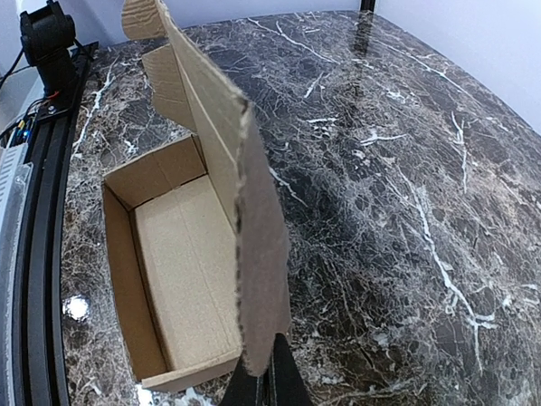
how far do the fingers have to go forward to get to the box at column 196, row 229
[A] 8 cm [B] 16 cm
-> [B] 16 cm
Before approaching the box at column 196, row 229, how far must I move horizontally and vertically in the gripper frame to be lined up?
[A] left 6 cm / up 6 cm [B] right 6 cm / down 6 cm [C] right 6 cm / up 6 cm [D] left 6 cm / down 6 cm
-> [D] left 6 cm / down 6 cm
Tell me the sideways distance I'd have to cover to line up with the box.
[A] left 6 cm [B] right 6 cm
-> [A] left 6 cm
